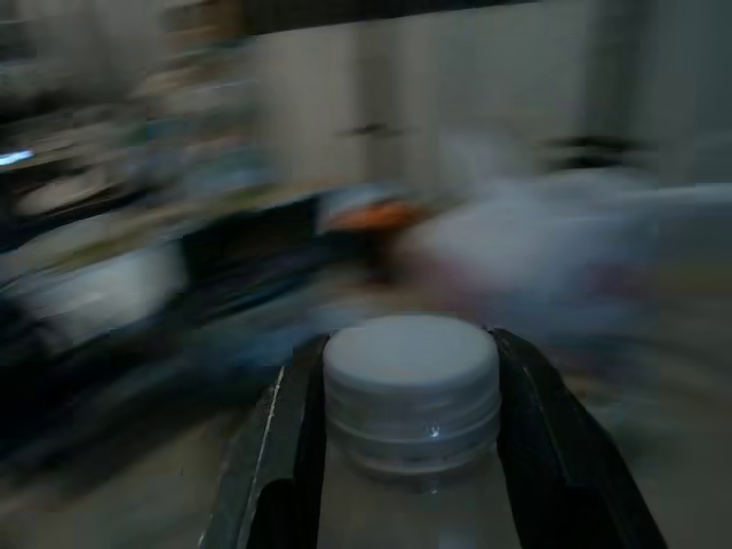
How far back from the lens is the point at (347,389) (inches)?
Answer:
3.1 inches
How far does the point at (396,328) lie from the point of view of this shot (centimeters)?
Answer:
10.0 centimeters
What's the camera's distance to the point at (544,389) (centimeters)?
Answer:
7.4 centimeters
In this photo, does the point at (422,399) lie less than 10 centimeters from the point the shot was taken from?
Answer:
yes
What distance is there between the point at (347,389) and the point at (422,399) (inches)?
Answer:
0.5 inches
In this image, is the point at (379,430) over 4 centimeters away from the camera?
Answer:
yes
